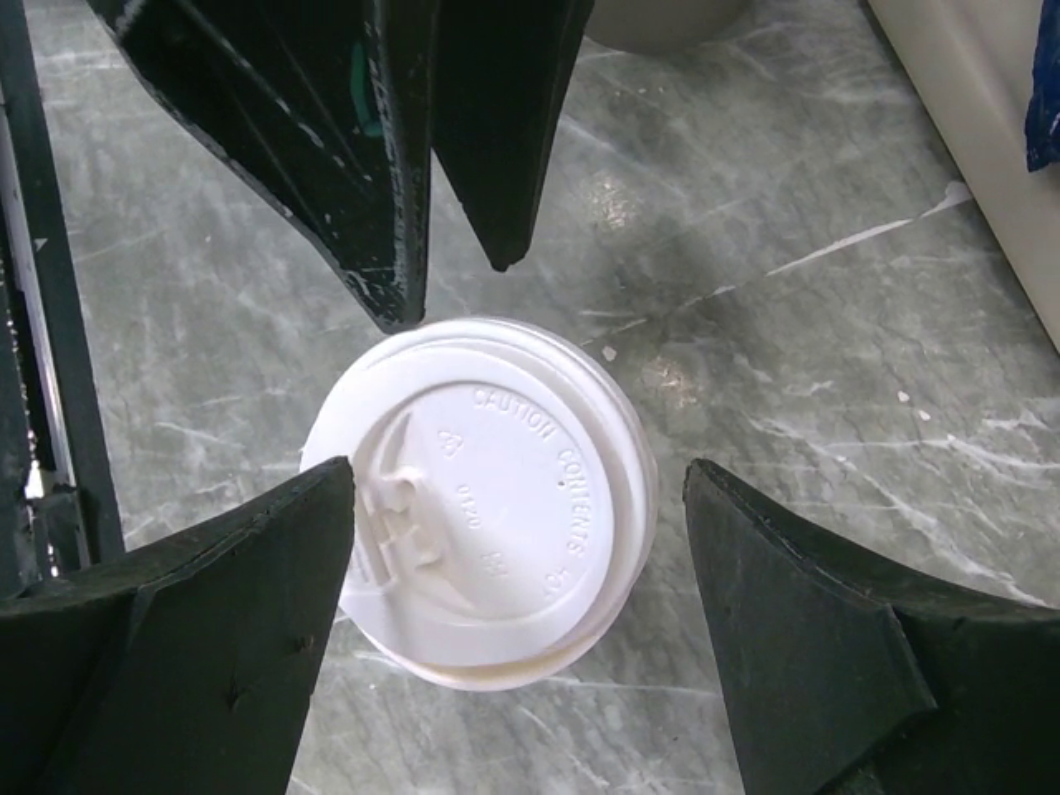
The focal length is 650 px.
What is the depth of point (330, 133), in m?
0.132
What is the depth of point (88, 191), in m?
0.356
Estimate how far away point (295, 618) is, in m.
0.114
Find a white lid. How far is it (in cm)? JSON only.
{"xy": [499, 454], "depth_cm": 14.8}
